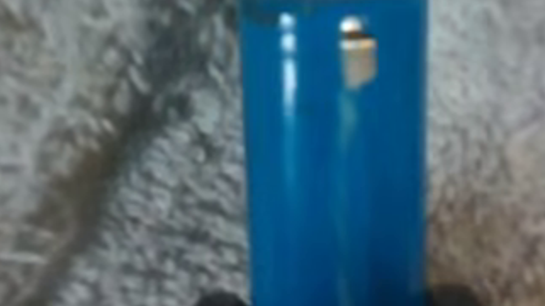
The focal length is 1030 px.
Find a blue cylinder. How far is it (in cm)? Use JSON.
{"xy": [331, 41], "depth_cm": 8.2}
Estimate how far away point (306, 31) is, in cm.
8.2
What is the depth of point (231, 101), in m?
0.123
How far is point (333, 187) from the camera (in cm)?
8.4
